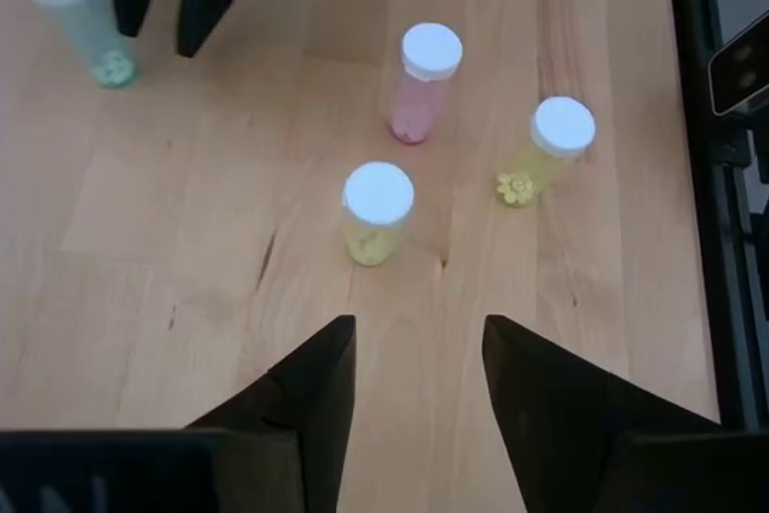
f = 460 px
Gust hitting the yellow bottle located at 561,120 on its outward-facing side: would it move left or right in the photo?
left
With a horizontal ruler's zero at the left edge of the photo, which has the larger reading, the pink bottle located at 432,44 or the yellow bottle located at 561,120?
the yellow bottle
